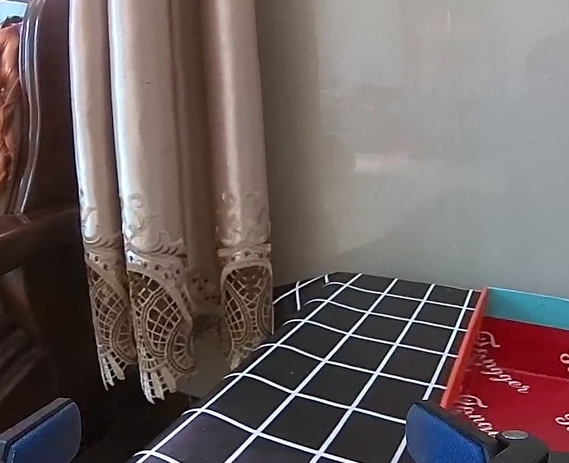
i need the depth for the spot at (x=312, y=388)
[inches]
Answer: about 12.0 inches
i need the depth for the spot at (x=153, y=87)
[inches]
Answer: about 18.3 inches
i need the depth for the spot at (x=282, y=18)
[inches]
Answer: about 21.5 inches
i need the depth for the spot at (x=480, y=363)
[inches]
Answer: about 12.6 inches
